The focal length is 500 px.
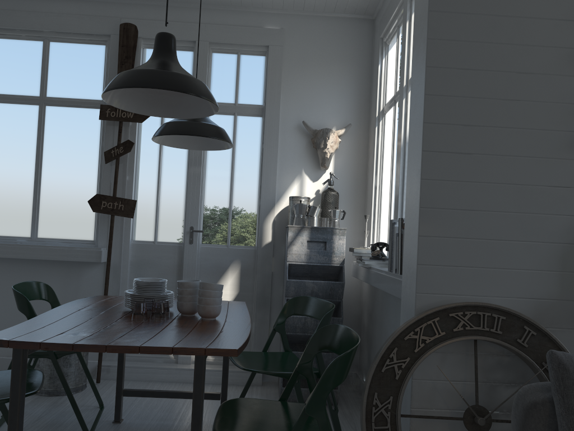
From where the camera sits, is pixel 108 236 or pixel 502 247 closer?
pixel 502 247

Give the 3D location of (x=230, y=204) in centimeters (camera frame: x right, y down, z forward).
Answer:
(-56, -20, 494)

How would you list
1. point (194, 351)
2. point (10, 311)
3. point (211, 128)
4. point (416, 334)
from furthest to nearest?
point (10, 311)
point (211, 128)
point (416, 334)
point (194, 351)

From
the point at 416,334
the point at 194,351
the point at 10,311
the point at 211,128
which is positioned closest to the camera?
the point at 194,351

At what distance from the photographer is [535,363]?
2459mm

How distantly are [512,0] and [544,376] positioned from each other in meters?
1.95

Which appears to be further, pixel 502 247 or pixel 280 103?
pixel 280 103

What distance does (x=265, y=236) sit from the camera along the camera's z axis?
4885 mm

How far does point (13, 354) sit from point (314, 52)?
12.9 ft

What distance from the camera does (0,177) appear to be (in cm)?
488

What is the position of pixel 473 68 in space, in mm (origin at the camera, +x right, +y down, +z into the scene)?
(981, -819, 2616)

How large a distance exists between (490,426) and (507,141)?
1.44 meters

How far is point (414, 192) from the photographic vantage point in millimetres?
2694

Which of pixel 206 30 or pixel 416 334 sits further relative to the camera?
pixel 206 30

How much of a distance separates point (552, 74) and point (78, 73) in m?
4.23

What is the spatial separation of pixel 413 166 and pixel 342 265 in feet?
5.53

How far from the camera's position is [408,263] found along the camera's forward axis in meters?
2.74

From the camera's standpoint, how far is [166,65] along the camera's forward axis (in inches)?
106

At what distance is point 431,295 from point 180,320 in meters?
1.37

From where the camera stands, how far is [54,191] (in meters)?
4.90

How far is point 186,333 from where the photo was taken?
8.02 feet

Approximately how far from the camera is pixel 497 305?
2.52 metres

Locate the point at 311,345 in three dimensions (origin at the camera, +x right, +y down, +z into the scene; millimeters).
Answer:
(131, 632, 2603)
